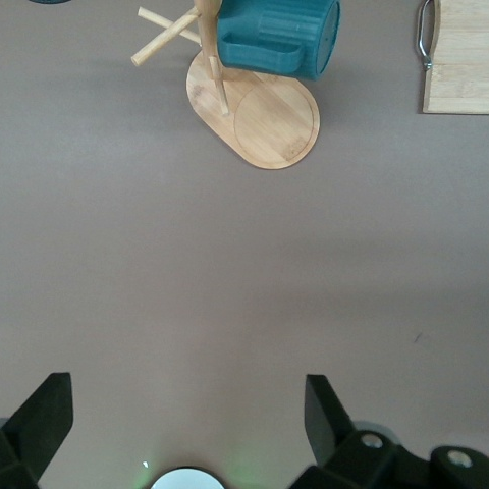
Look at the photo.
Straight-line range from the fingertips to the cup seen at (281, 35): 31.8 cm.
